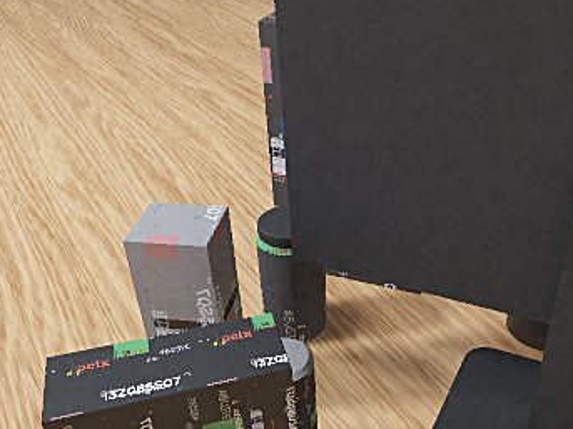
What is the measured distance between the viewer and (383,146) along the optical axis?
0.541 metres

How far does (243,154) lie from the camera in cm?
116.1

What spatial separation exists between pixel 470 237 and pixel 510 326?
0.231 metres

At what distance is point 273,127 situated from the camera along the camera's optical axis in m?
0.770

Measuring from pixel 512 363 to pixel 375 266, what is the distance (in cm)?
19.8

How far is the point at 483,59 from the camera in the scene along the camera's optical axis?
469mm

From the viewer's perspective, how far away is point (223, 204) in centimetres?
101.5

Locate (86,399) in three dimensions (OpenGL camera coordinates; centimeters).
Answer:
(-11.9, -11.1, -40.0)

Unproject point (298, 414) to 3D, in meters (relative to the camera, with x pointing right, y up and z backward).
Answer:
(0.009, -0.161, -0.523)

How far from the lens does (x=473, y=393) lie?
636 millimetres

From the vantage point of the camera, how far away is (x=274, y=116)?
2.497ft

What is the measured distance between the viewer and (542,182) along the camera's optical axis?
48.8 cm
